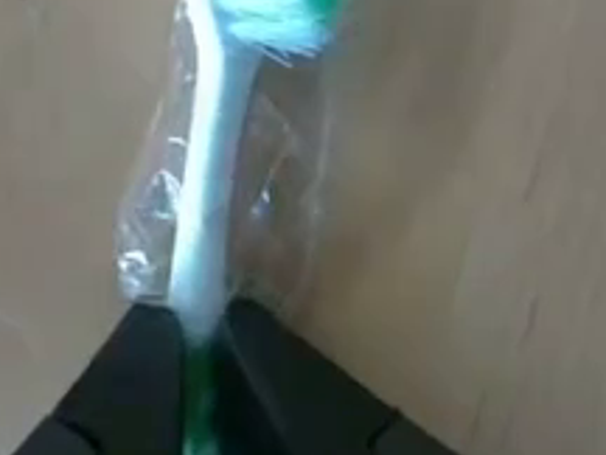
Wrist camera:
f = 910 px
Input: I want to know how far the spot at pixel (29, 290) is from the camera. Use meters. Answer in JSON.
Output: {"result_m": 0.077}
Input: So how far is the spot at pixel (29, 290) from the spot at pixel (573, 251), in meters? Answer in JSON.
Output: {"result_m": 0.046}
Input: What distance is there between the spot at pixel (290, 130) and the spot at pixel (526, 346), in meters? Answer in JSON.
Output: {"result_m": 0.027}
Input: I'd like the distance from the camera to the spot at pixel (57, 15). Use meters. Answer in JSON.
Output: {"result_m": 0.074}
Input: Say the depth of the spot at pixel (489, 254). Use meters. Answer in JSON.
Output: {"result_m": 0.081}
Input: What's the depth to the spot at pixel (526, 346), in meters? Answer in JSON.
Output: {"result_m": 0.083}
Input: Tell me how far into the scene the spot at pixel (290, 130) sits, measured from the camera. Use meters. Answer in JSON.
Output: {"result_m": 0.079}
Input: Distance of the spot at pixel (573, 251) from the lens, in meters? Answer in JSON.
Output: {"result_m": 0.082}
